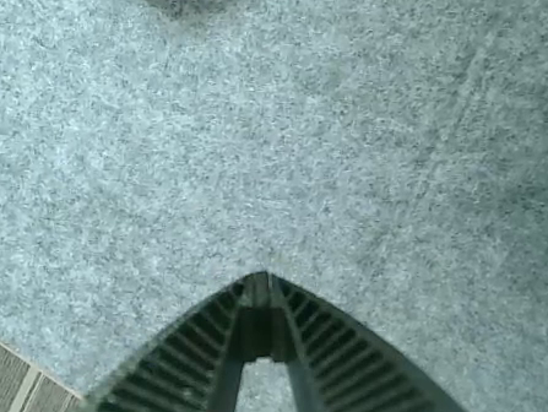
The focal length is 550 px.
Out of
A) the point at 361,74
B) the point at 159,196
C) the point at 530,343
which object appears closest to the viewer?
the point at 530,343

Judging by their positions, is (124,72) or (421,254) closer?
(421,254)

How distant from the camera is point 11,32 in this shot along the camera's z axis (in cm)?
31.7

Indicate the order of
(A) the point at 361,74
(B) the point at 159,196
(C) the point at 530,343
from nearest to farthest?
(C) the point at 530,343 < (A) the point at 361,74 < (B) the point at 159,196

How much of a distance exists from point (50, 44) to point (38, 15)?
1.9 centimetres

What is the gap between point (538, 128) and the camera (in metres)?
0.24

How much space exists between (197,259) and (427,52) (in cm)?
15.3

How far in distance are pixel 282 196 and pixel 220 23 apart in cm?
9.5

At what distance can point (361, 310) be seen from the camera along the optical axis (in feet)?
0.87

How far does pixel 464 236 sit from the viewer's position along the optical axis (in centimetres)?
25.2

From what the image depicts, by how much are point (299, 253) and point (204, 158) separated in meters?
0.07

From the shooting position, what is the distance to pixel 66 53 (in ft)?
1.01

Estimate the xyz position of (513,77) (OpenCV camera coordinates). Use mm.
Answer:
(109, -58, 246)

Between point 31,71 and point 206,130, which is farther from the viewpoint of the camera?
point 31,71

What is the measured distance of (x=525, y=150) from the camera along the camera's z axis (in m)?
0.24

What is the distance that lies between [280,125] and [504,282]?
5.08 inches

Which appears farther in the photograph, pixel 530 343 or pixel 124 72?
pixel 124 72

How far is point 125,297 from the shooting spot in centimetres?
29.9

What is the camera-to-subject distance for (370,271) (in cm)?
26.3

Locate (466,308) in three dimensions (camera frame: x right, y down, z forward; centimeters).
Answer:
(8.8, 4.7, 25.0)

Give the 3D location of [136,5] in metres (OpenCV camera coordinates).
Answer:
(-0.073, -0.106, 0.296)

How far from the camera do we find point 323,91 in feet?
0.88

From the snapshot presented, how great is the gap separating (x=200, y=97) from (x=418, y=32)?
4.46 inches
